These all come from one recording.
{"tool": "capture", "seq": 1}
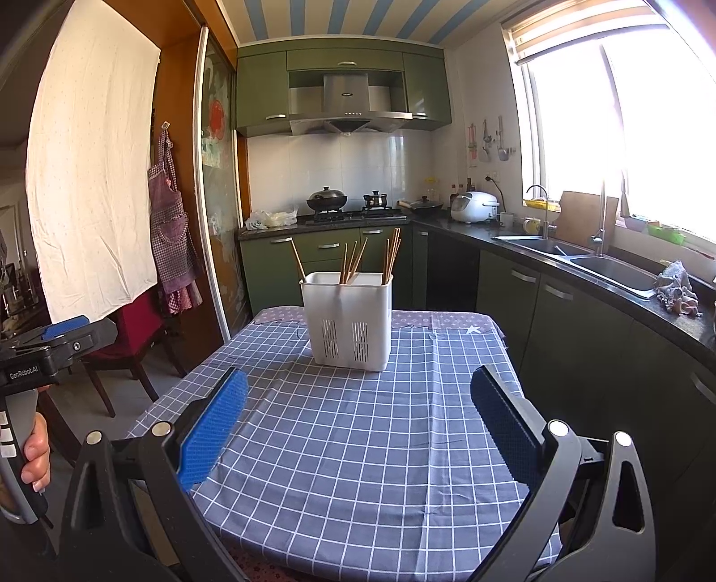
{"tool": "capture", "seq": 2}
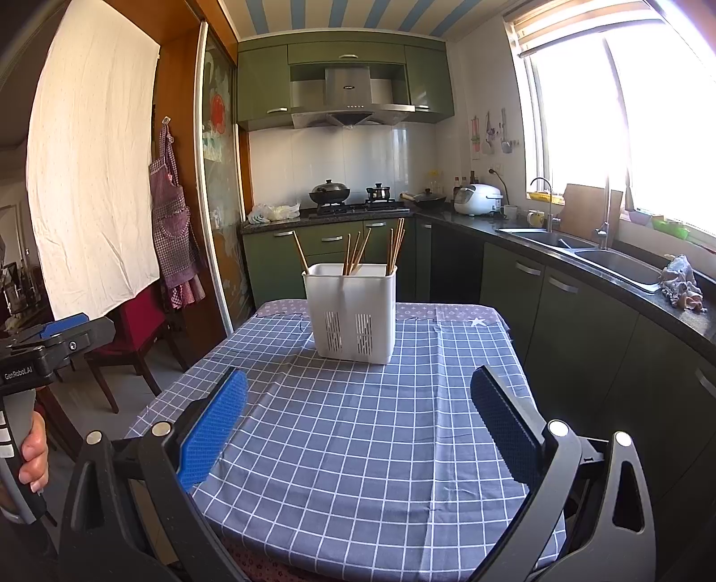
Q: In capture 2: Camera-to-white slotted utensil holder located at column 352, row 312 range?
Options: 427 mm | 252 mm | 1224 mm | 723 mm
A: 427 mm
